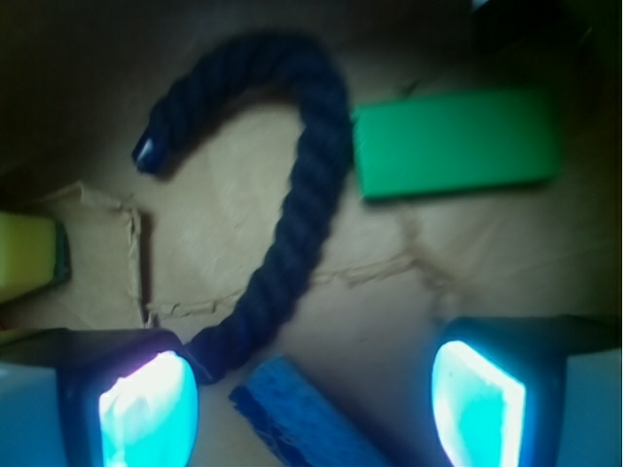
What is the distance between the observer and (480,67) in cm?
10.8

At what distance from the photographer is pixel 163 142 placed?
0.113 m

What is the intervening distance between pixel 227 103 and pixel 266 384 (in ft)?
0.336

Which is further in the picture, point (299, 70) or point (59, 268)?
point (59, 268)

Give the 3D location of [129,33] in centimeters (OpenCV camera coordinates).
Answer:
(-5.7, -7.0, 10.4)

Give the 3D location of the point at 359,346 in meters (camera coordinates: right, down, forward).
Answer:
(0.022, 0.038, 0.112)

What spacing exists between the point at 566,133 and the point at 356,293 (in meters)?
0.088

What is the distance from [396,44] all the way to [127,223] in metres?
0.122

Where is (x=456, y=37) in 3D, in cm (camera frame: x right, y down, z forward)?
(5.7, -7.1, 10.8)

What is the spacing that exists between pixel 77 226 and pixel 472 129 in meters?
0.150

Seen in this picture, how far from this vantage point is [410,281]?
11.1 centimetres

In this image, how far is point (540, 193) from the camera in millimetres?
105

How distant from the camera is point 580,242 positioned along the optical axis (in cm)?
10.2

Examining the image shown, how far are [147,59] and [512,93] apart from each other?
123 millimetres

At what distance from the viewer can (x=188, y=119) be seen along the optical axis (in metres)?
0.111

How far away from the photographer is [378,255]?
0.373 ft

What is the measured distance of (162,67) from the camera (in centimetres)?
11.4

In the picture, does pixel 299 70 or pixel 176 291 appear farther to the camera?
pixel 176 291

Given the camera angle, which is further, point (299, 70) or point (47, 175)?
point (47, 175)

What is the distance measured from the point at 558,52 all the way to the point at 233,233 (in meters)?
0.128

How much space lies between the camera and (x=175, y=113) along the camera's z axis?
11.0 cm
